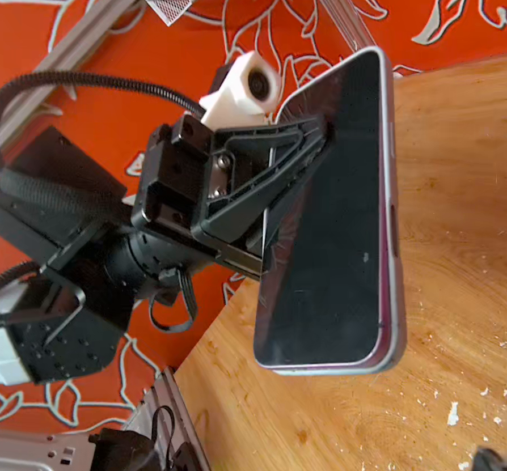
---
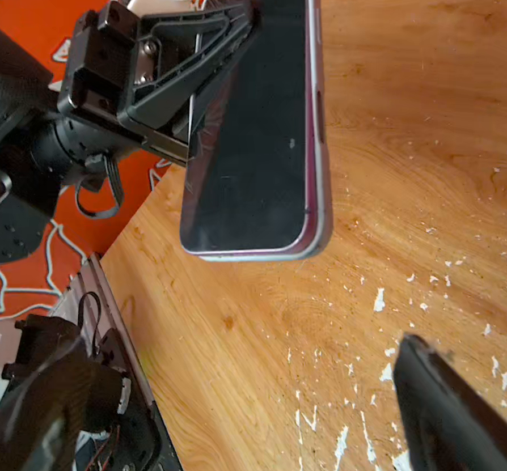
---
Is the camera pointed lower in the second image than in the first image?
yes

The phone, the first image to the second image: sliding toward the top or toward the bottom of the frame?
toward the top

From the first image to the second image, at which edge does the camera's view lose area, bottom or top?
top

